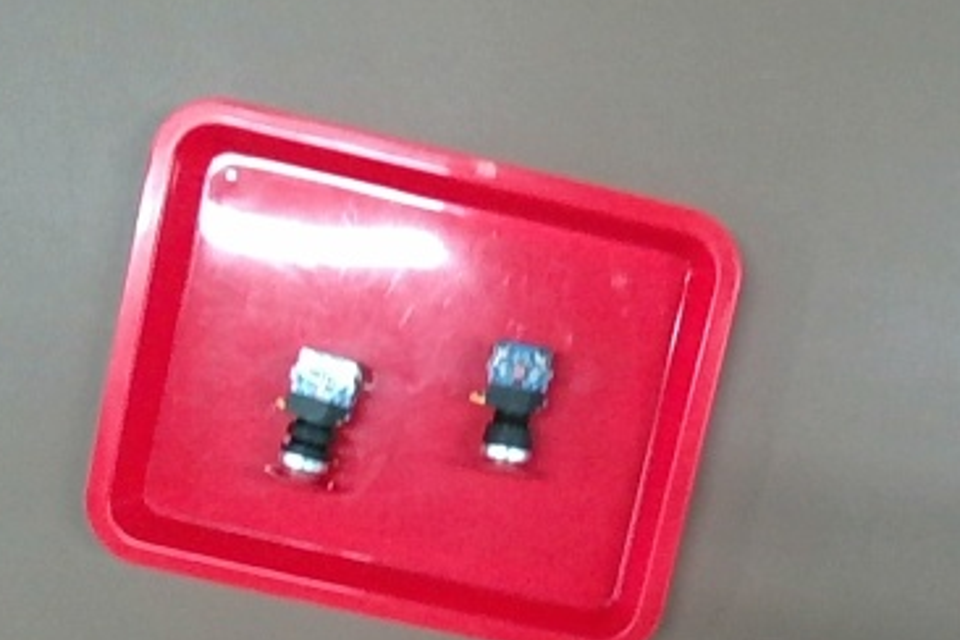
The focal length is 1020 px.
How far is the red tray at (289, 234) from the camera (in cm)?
57.4
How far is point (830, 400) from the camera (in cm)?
61.1
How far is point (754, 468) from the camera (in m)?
0.613
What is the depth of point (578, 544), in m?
0.613
